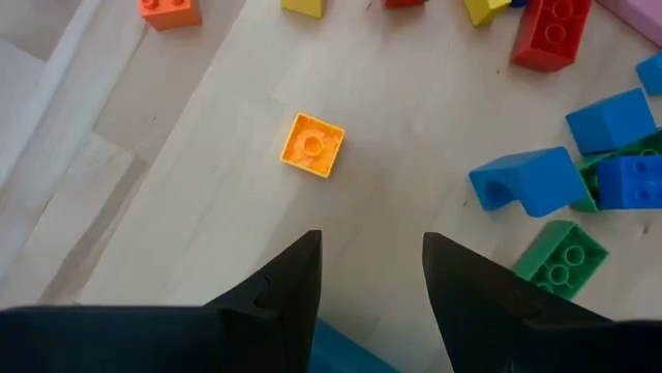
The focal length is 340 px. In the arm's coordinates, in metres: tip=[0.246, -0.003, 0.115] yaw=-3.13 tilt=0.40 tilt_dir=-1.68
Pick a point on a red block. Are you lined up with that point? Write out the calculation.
Red block: at (554, 19)
Spot straight below the gripper: (340, 226)
Error right in the picture ≈ 0.139 m
Error up in the picture ≈ 0.134 m
Picture right, in the arm's axes = (cos(yaw), sin(yaw)) = (cos(-3.13), sin(-3.13)) = (-1.000, -0.012)
Picture up, in the arm's axes = (-sin(yaw), cos(yaw)) = (0.012, -1.000)
Move = error right × picture right + error up × picture up = 0.139 × (-1.000, -0.012) + 0.134 × (0.012, -1.000) = (-0.137, -0.136) m
New position = tip + move = (0.246, -0.003) + (-0.137, -0.136) = (0.109, -0.139) m
Distance to move = √((-0.137)² + (-0.136)²) = 0.193 m
Lined up (within 0.02 m)? 0.193 ≥ 0.02, so no
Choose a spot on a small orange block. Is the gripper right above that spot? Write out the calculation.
Small orange block: at (313, 143)
Spot straight below the gripper: (340, 226)
Error right in the picture ≈ -0.017 m
Error up in the picture ≈ 0.054 m
Picture right, in the arm's axes = (cos(yaw), sin(yaw)) = (cos(-3.13), sin(-3.13)) = (-1.000, -0.012)
Picture up, in the arm's axes = (-sin(yaw), cos(yaw)) = (0.012, -1.000)
Move = error right × picture right + error up × picture up = -0.017 × (-1.000, -0.012) + 0.054 × (0.012, -1.000) = (0.018, -0.054) m
New position = tip + move = (0.246, -0.003) + (0.018, -0.054) = (0.264, -0.057) m
Distance to move = √(0.018² + (-0.054)²) = 0.057 m
Lined up (within 0.02 m)? 0.057 ≥ 0.02, so no
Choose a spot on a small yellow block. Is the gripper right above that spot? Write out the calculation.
Small yellow block: at (486, 15)
Spot straight below the gripper: (340, 226)
Error right in the picture ≈ 0.096 m
Error up in the picture ≈ 0.139 m
Picture right, in the arm's axes = (cos(yaw), sin(yaw)) = (cos(-3.13), sin(-3.13)) = (-1.000, -0.012)
Picture up, in the arm's axes = (-sin(yaw), cos(yaw)) = (0.012, -1.000)
Move = error right × picture right + error up × picture up = 0.096 × (-1.000, -0.012) + 0.139 × (0.012, -1.000) = (-0.094, -0.140) m
New position = tip + move = (0.246, -0.003) + (-0.094, -0.140) = (0.152, -0.143) m
Distance to move = √((-0.094)² + (-0.140)²) = 0.169 m
Lined up (within 0.02 m)? 0.169 ≥ 0.02, so no
